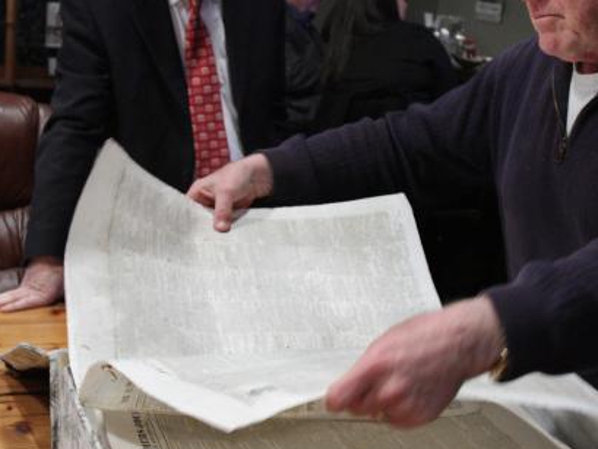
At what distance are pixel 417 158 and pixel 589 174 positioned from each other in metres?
0.33

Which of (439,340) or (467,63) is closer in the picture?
(439,340)

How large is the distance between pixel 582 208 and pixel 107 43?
117cm

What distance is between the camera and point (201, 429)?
3.12ft

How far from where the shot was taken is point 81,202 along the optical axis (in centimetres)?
109

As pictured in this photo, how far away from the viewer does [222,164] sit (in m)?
2.21

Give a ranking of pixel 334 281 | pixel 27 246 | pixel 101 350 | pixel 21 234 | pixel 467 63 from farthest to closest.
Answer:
pixel 467 63
pixel 21 234
pixel 27 246
pixel 334 281
pixel 101 350

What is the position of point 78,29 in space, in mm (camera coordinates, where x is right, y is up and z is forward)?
(-420, 370, 2087)

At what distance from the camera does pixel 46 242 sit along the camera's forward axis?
65.5 inches

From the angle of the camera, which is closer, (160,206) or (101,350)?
(101,350)

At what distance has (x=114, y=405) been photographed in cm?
93

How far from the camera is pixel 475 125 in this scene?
4.75 feet

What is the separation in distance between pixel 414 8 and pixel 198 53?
19.9 feet

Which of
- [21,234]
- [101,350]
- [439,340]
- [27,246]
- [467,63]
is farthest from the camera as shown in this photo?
[467,63]

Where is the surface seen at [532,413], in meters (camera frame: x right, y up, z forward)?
(0.22, -0.18, 1.04)

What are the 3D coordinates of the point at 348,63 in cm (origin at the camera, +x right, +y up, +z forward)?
(19, 62, 423)

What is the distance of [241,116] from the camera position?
7.47ft

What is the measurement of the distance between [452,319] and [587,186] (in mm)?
478

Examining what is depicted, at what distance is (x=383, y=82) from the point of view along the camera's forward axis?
4.16 meters

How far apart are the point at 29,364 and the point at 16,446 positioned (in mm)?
182

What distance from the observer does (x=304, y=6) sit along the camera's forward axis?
4.84m

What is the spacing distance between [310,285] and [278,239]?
79 millimetres

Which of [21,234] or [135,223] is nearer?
[135,223]
